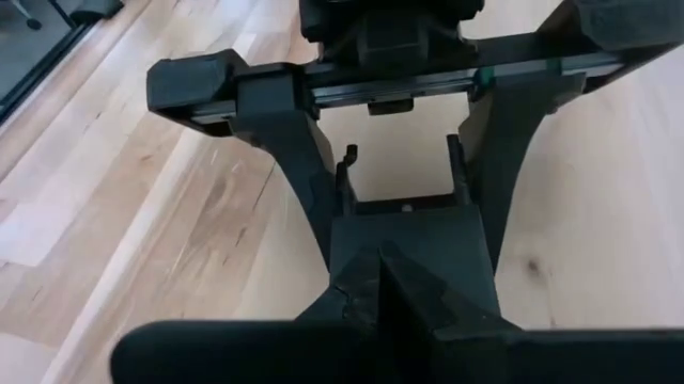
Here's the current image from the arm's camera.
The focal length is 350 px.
distance camera the surface at <575, 126>
Give it in inches. Format: JSON
=> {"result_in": 6.4}
I'd like the distance from the camera to the surface at <371, 213>. Give it in inches. Format: JSON
=> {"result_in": 4.8}
depth of the surface at <636, 29>
Give it in inches. Format: JSON
=> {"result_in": 3.6}
Let me check the distance from the surface at <575, 126> to the surface at <432, 239>. Give it in inches. Format: JSON
=> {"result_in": 4.3}
How far is the surface at <248, 220> from where the picture was taken? Give it in inches. Format: JSON
=> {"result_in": 6.4}
Along the viewing direction, how far away is the surface at <248, 75>? Give it in inches. Format: JSON
=> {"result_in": 4.6}
Need depth of the surface at <121, 129> from the camera. Give it in inches. Format: JSON
=> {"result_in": 8.3}
